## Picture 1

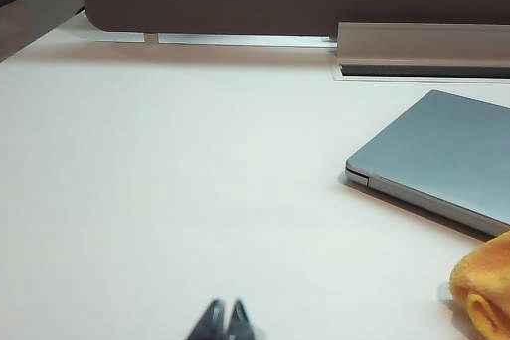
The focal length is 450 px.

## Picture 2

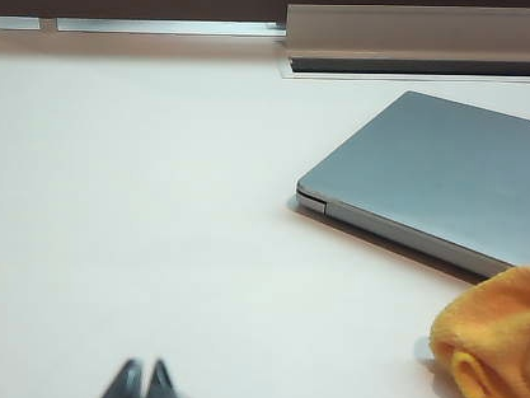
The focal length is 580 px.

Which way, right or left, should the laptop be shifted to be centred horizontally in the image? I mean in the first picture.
left

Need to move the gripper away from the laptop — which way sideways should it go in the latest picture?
left

